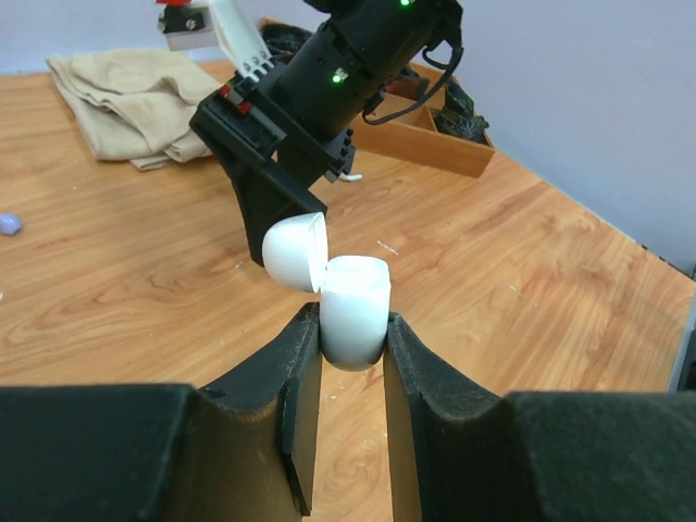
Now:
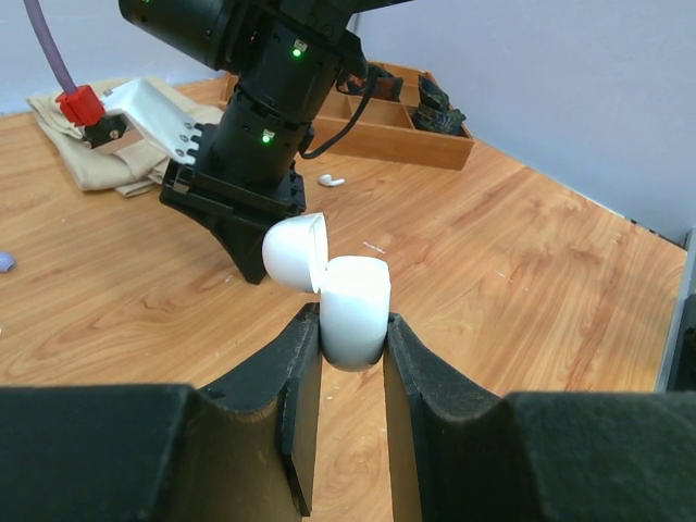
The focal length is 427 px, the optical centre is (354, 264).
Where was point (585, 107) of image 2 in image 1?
[608, 127]
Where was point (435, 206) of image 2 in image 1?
[451, 211]
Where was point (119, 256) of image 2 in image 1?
[129, 230]
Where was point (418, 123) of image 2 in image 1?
[440, 126]
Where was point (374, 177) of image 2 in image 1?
[392, 176]
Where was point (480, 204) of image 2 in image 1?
[495, 215]
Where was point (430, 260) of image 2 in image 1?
[442, 266]
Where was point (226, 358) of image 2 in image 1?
[231, 346]
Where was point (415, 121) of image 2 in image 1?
[438, 123]
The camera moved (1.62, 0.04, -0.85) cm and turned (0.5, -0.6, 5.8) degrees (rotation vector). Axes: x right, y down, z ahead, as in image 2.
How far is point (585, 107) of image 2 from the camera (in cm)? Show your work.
Match in image 1: (608, 127)
Lens distortion: small
Without the rotation = (608, 127) rotated by (-0.5, 0.6, -5.8) degrees = (598, 105)
Parallax in x = 598 − 585 = 13 px
Pixels from centre = 598 − 354 = 244 px
Depth = (focal length × move right − pixels from centre × move ahead) ÷ parallax = (427 × 1.62 − 244 × (-0.85)) ÷ 13 = (691.74 − (-207.4)) ÷ 13 = 899.14 ÷ 13 = 69.2 cm
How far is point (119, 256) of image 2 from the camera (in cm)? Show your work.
Match in image 1: (129, 230)
Lens distortion: small
Without the rotation = (129, 230) rotated by (-0.5, 0.6, -5.8) degrees = (133, 256)
Parallax in x = 133 − 119 = 14 px
Pixels from centre = 133 − 354 = -221 px
Depth = (focal length × move right − pixels from centre × move ahead) ÷ parallax = (427 × 1.62 − (-221) × (-0.85)) ÷ 14 = (691.74 − 187.85) ÷ 14 = 503.89 ÷ 14 = 36.0 cm
